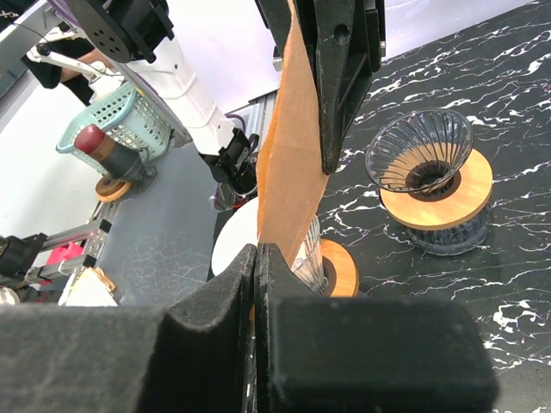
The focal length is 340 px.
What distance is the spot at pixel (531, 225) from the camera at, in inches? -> Roughly 16.3 inches from the viewpoint.
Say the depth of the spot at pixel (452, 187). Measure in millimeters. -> I'd estimate 374 millimeters.
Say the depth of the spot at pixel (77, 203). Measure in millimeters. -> I'd estimate 2348 millimeters.
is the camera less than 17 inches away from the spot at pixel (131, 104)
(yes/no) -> no
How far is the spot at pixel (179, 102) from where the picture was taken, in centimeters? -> I'd say 50.2 centimeters.
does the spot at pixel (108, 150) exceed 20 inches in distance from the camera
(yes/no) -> yes
